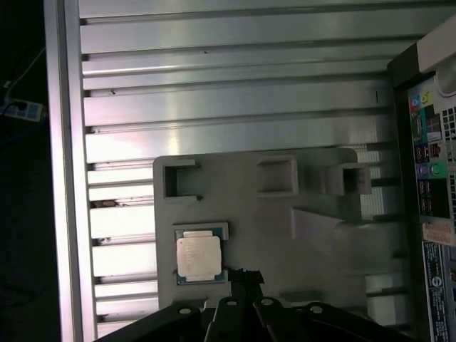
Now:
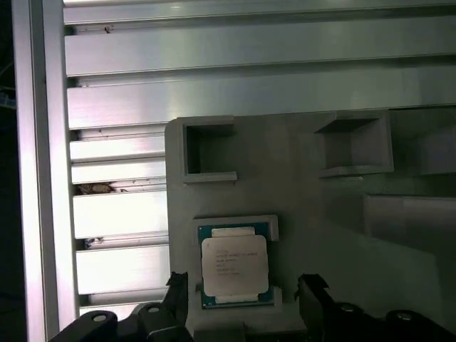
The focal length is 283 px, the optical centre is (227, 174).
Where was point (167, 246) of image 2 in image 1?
[154, 243]
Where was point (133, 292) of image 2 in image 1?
[131, 275]
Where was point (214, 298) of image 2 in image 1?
[184, 277]
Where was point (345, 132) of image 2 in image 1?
[278, 165]
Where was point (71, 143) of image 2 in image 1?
[88, 172]
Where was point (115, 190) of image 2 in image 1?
[118, 204]
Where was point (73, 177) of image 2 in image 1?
[90, 196]
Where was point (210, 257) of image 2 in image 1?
[182, 251]
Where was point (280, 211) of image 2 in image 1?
[230, 219]
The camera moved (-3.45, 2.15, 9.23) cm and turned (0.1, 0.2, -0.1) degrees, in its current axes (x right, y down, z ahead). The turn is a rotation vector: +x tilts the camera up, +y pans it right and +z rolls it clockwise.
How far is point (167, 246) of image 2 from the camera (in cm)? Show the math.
Match in image 1: (154, 243)
Lens distortion: small
Without the rotation = (154, 243) rotated by (-0.1, -0.2, 0.1) degrees = (153, 243)
Disparity in x = 153 - 167 = -14 px
Pixels from centre = 153 - 227 = -74 px
Depth = (focal length * move right - pixels from centre * move ahead) / disparity = (283 * (-3.45) - (-74) * 9.23) / (-14) = (-976.35 - (-683.02)) / (-14) = -293.33 / (-14) = 21.0 cm
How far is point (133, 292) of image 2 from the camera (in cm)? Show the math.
Match in image 1: (131, 275)
Lens distortion: small
Without the rotation = (131, 275) rotated by (-0.1, -0.2, 0.1) degrees = (130, 276)
Disparity in y = 276 - 292 = -16 px
Pixels from centre = 276 - 174 = 102 px
Depth = (focal length * move down - pixels from centre * move ahead) / disparity = (283 * 2.15 - 102 * 9.23) / (-16) = (608.45 - 941.46) / (-16) = -333.01 / (-16) = 20.8 cm
